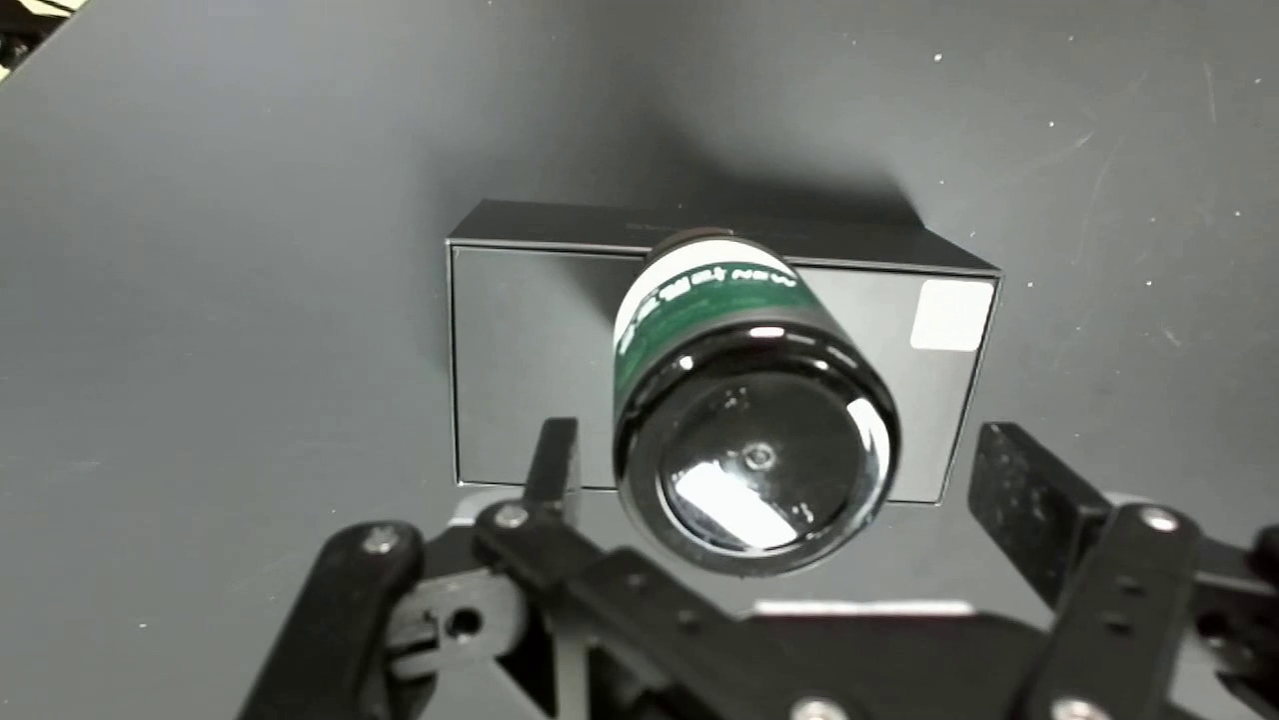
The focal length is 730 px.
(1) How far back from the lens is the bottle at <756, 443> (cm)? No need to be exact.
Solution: about 15 cm
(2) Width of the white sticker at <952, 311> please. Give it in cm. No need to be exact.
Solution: about 3 cm
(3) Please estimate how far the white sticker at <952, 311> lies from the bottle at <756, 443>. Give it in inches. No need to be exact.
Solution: about 6 in
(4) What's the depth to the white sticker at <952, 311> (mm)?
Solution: about 267 mm
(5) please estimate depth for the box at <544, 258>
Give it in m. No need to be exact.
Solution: about 0.25 m
